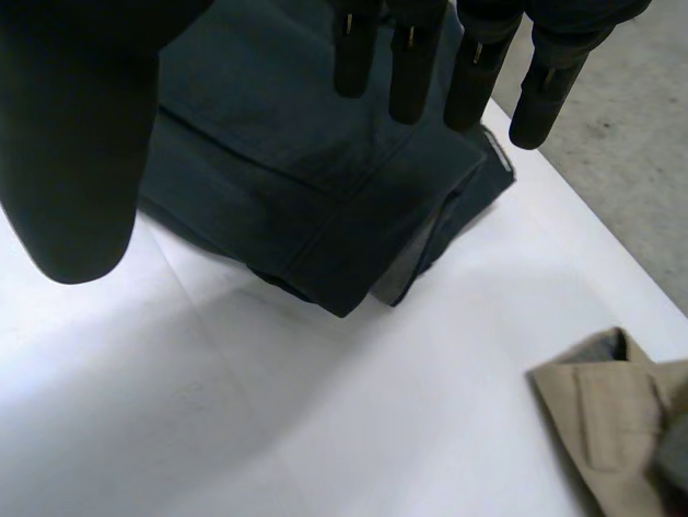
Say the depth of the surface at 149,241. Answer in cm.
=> I'd say 20.6 cm.
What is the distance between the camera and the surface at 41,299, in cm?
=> That's 17.2 cm.
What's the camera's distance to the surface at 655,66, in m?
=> Looks like 0.489 m.
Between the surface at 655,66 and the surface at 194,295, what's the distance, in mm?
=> roughly 566 mm
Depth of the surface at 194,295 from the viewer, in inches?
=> Approximately 8.0 in.
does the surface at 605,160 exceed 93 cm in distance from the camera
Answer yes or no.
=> no
